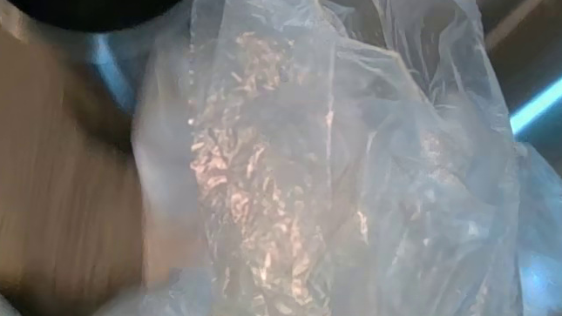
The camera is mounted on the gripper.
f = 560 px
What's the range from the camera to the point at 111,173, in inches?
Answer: 27.7in.
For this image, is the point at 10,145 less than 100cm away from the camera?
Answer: Yes.
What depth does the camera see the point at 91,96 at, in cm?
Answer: 54.7cm.
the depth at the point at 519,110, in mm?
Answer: 608mm.
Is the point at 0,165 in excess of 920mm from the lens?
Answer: No.
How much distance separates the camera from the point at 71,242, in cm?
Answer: 67.7cm.
